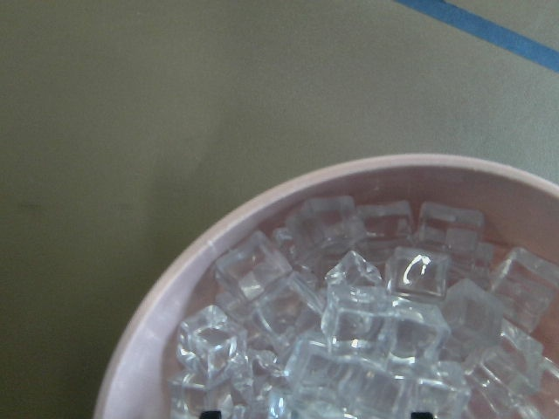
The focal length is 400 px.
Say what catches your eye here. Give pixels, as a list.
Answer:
- pink bowl [175,298]

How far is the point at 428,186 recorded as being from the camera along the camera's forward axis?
0.147 metres

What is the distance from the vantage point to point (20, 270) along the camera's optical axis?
0.210m

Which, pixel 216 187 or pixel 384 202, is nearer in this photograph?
pixel 384 202

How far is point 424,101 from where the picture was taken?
0.216m

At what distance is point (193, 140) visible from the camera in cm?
21.0

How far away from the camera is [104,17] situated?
201 mm

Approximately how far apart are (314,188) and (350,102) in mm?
106

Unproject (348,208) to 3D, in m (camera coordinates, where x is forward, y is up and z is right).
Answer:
(0.166, 0.000, 0.028)

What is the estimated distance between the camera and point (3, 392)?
215mm

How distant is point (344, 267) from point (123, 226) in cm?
11.8

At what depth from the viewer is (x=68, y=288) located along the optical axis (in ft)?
0.697

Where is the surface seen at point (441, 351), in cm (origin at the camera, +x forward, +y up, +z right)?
(16.7, -5.9, 6.6)

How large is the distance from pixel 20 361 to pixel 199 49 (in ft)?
0.623

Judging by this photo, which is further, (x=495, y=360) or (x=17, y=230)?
(x=17, y=230)

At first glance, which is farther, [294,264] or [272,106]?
[272,106]

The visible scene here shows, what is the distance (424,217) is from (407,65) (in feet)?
0.303

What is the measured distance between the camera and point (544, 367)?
171mm
